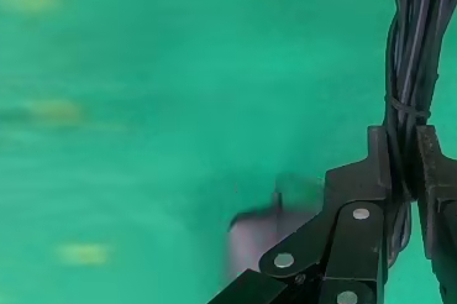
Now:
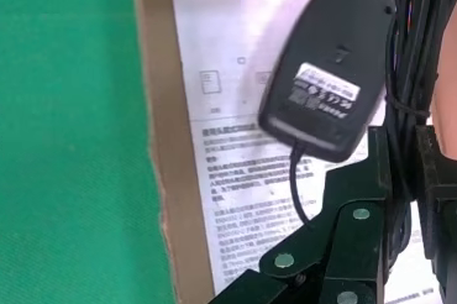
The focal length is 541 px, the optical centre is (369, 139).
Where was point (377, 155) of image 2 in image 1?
on the gripper
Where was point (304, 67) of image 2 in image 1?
out of view
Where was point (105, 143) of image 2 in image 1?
out of view
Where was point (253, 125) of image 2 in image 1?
out of view
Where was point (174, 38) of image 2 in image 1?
out of view
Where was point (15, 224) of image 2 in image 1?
out of view
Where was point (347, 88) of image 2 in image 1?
out of view
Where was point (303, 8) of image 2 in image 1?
out of view
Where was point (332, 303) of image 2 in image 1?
on the gripper
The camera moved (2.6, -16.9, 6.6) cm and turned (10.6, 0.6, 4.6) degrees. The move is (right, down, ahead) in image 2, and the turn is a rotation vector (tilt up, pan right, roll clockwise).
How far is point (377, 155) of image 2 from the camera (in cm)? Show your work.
Same point in image 1: it moves with the camera, so can't triangulate
Depth: about 14.0 cm
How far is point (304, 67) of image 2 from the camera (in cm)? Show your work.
Same point in image 1: out of view, so can't triangulate
Depth: about 28.8 cm
